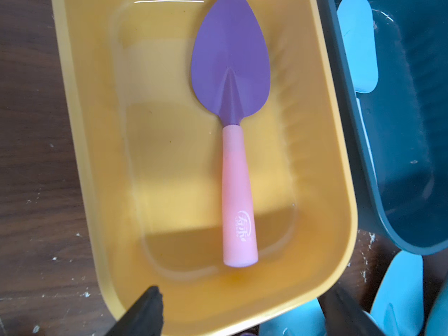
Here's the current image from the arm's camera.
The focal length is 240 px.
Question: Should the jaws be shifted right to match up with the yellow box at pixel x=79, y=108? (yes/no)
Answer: no

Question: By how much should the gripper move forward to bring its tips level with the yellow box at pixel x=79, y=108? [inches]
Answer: 2.4

